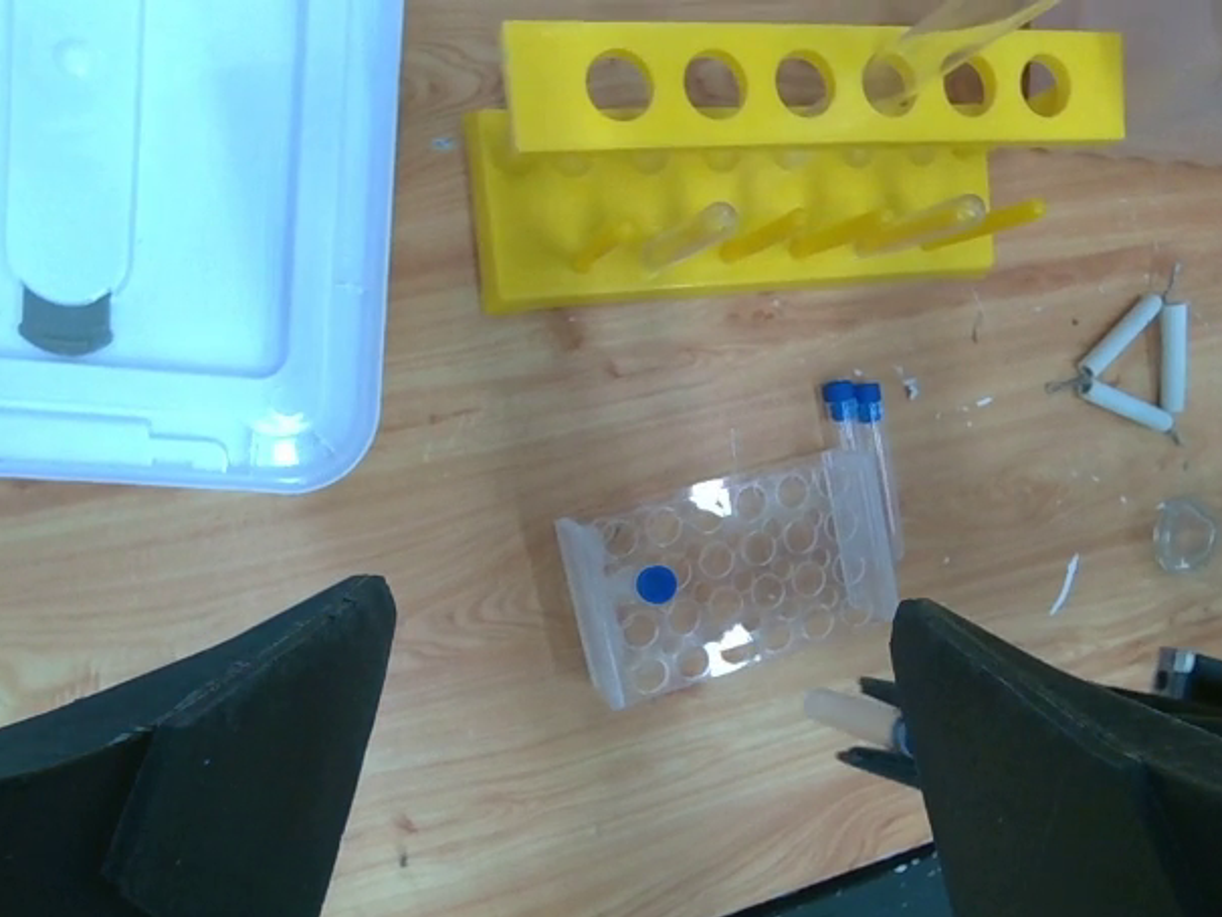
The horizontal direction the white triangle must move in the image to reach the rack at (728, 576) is left.
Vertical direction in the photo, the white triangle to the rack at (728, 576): down.
